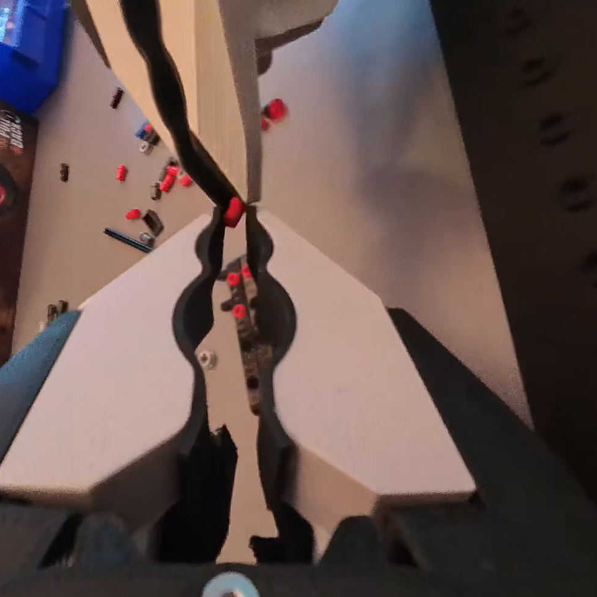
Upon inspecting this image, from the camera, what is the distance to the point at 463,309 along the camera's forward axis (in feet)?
0.550

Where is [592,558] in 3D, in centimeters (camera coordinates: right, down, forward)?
(3.3, 2.9, 6.4)

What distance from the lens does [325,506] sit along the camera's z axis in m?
0.071

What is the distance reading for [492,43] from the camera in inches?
6.51

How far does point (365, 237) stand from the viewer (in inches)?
7.68

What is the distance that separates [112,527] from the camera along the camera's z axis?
58 millimetres

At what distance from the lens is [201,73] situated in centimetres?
12.2

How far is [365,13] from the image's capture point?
22.6cm

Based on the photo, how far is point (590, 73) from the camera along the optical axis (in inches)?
5.70

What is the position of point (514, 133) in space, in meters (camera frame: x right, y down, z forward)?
(0.062, -0.051, 0.154)

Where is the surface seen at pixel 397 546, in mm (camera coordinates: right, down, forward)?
(11, 30, 64)

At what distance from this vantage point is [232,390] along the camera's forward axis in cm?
21.3
